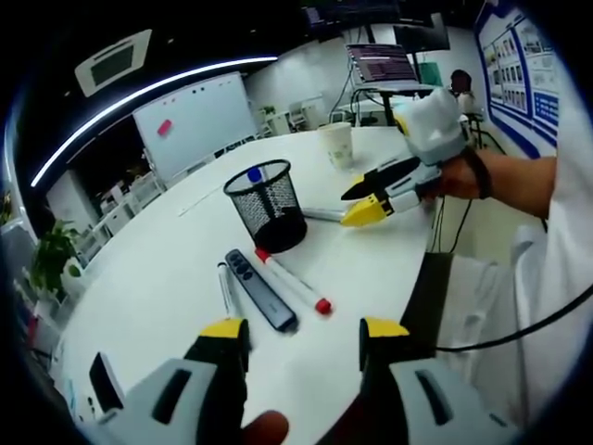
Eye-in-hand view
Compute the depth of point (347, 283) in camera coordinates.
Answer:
18.9 cm
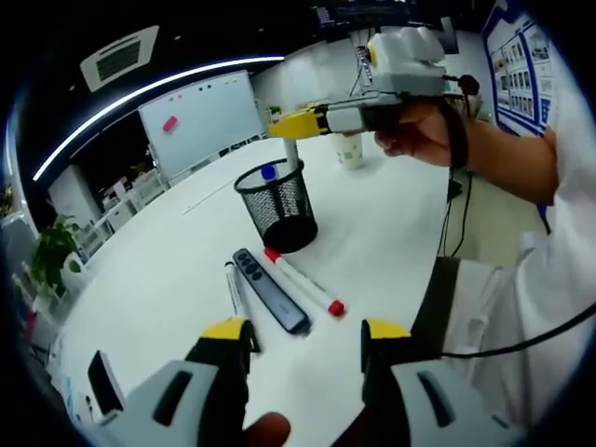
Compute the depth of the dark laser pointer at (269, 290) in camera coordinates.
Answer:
19.4 cm
